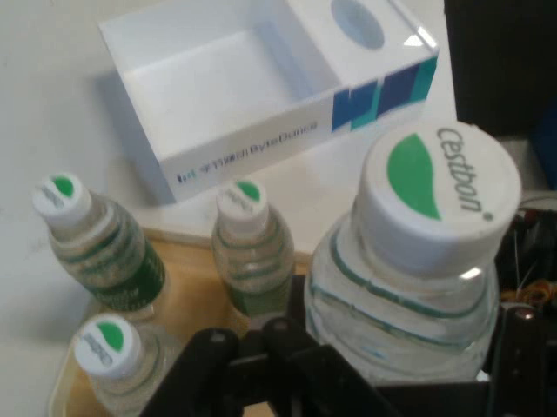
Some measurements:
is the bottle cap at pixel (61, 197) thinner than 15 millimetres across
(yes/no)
no
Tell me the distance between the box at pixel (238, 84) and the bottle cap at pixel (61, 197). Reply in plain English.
~323 millimetres
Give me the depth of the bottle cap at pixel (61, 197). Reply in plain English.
About 327 millimetres.
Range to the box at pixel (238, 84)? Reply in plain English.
607 millimetres or so.
